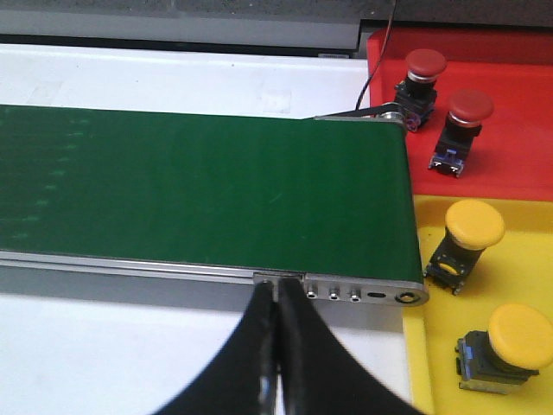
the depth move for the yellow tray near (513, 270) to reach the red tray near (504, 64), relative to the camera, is farther
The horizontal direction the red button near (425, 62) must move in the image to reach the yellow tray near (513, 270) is right.
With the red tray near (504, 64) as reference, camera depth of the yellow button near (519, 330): closer.
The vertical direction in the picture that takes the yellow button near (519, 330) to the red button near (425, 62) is up.
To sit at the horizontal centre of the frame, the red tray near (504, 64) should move left.
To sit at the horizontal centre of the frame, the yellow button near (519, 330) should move left.
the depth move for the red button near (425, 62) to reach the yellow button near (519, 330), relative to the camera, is closer
